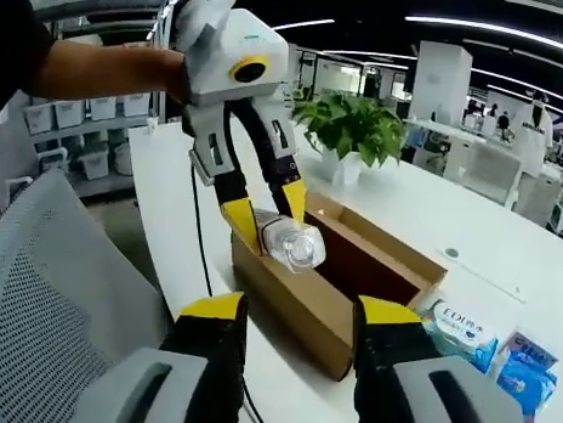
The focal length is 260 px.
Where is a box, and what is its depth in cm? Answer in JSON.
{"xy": [367, 260], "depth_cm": 39.2}
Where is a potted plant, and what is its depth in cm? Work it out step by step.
Location: (356, 131)
Edges: (332, 94), (373, 163)
Size in pixels = √((373 − 332)² + (163 − 94)²) = 80 px
True size ≈ 25.4 cm
Depth = focal length × true size / size in pixels = 260 × 25.4 / 80 = 82.5 cm
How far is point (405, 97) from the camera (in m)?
5.341
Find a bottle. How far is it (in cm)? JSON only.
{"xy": [291, 242], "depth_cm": 15.7}
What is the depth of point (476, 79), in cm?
499.1
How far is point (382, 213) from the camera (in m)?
0.716
